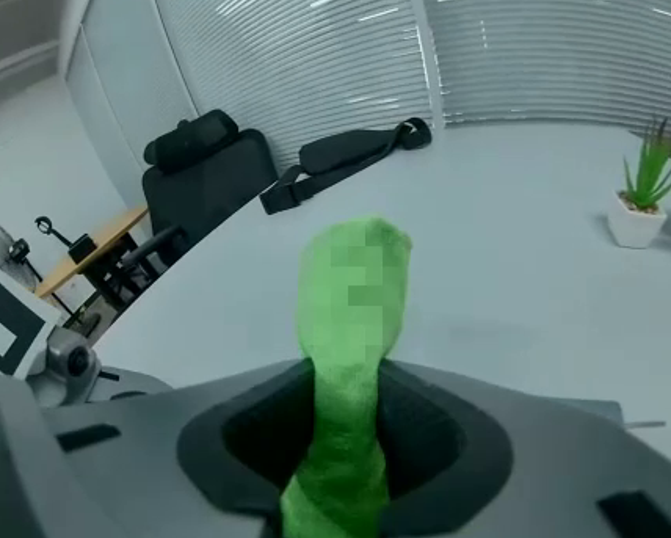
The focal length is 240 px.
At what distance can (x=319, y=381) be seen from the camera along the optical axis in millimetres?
97

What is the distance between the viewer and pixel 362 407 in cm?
9.2

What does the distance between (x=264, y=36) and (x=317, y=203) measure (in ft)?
2.488

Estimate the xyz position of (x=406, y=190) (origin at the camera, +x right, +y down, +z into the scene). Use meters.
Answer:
(0.118, -0.129, 0.367)

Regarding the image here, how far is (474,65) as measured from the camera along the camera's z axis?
0.460 meters

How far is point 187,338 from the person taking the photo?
9.95 inches

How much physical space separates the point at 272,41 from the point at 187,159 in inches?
21.83

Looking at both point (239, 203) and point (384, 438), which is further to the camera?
point (239, 203)

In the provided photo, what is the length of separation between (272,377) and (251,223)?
0.411 m

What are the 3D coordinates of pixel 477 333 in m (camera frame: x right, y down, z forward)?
(0.107, 0.051, 0.162)

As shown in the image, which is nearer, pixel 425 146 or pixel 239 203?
pixel 425 146

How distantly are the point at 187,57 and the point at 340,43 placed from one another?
78.6cm

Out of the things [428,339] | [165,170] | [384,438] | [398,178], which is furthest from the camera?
[165,170]

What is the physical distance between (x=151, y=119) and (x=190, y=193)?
0.927 m

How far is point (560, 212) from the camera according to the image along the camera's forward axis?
0.708 ft

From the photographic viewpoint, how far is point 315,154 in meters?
0.536

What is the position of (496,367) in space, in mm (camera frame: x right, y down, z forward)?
(109, 70, 139)

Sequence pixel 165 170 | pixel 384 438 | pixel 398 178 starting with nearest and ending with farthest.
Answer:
pixel 384 438, pixel 398 178, pixel 165 170

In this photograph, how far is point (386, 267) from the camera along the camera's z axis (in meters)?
0.108

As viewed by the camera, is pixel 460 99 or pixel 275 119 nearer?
pixel 460 99

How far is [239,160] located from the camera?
2.875ft

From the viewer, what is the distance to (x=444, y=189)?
336 mm

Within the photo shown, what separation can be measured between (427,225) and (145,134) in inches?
77.17
